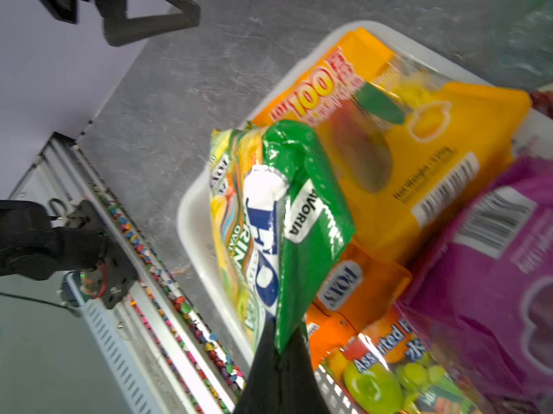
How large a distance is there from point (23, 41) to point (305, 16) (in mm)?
501

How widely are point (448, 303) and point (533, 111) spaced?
128mm

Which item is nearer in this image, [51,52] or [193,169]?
[193,169]

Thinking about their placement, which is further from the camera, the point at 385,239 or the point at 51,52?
the point at 51,52

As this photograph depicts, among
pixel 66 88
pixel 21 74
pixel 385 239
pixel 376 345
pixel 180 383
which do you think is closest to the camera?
pixel 385 239

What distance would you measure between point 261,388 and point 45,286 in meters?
0.56

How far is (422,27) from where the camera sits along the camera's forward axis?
290mm

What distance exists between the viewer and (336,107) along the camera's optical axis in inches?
7.18

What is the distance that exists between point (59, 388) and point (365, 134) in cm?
56.0

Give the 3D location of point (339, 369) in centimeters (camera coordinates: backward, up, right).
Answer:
(-19.0, -12.2, 5.1)

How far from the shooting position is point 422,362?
0.568 feet

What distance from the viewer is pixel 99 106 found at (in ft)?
1.76

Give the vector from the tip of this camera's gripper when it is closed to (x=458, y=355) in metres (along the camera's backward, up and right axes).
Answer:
(-0.022, -0.021, 0.091)

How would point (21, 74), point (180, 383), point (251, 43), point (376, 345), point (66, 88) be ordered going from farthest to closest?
point (66, 88)
point (21, 74)
point (251, 43)
point (180, 383)
point (376, 345)

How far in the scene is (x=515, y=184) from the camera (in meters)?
0.13

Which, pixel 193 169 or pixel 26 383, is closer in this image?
pixel 193 169

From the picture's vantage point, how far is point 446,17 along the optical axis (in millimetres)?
283

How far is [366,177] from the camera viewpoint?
5.94 inches

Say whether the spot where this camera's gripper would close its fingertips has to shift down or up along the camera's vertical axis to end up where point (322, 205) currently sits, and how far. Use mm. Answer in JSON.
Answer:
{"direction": "up", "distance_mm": 49}

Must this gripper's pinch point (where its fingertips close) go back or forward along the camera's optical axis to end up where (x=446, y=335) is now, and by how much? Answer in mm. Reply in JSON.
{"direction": "forward", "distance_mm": 24}

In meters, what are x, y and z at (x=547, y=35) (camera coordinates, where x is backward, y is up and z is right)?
(-0.242, 0.170, 0.289)

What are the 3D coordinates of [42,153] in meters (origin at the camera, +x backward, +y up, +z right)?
(-0.517, 0.113, -0.523)

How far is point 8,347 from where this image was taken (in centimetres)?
43.0

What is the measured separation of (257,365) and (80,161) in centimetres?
58.2

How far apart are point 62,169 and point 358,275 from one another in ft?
2.01

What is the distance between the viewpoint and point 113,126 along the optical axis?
0.45 meters

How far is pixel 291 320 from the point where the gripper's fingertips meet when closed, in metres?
0.03
